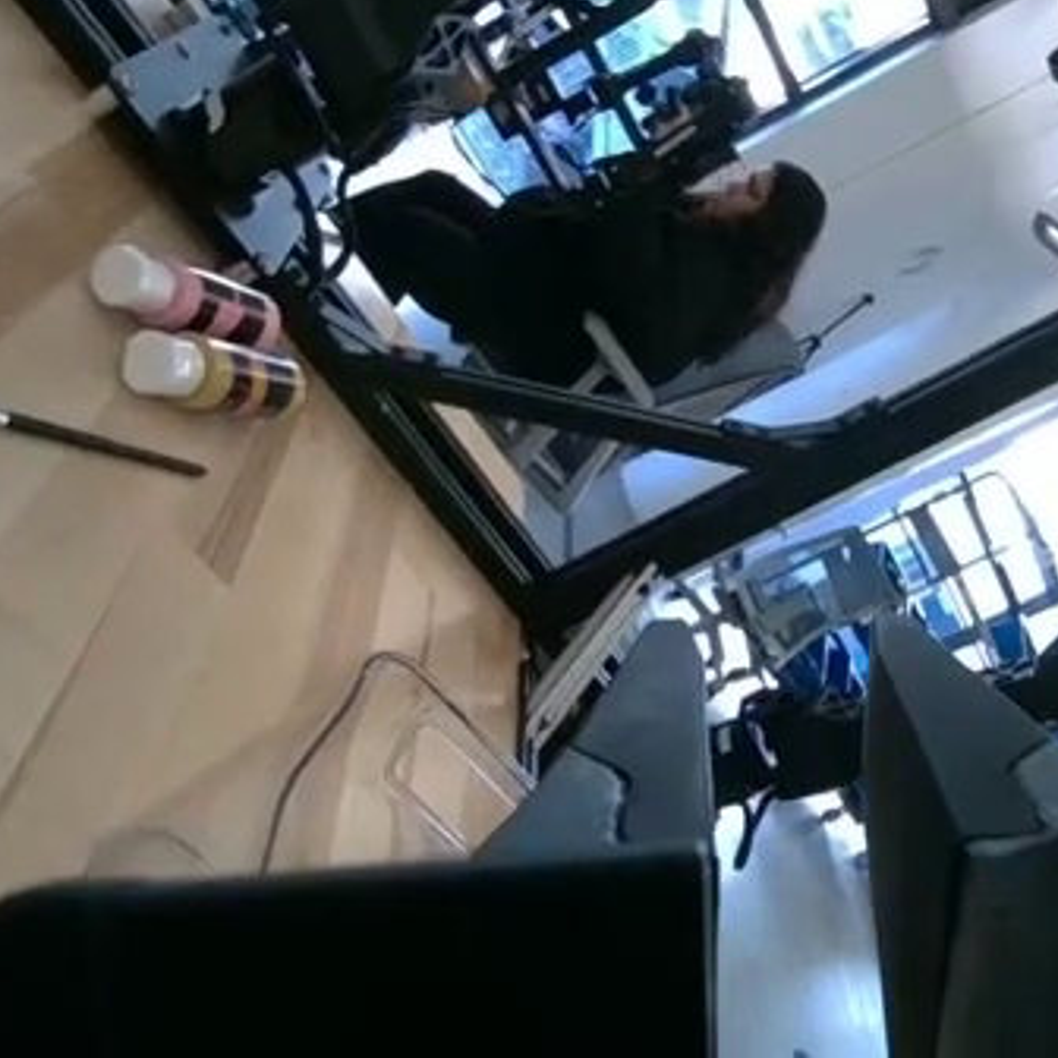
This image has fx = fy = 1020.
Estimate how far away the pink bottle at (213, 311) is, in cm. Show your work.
Physical size ≈ 9.6 cm
Opposite edges: (92, 269), (280, 334)
Size in the image = √((280 − 92)² + (334 − 269)²) = 199 px
Distance = focal length × physical size ÷ size in the image = 1020 × 9.6 ÷ 199 = 49.2 cm
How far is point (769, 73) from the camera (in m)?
4.361
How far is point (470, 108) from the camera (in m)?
0.563
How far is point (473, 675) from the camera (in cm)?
63.2
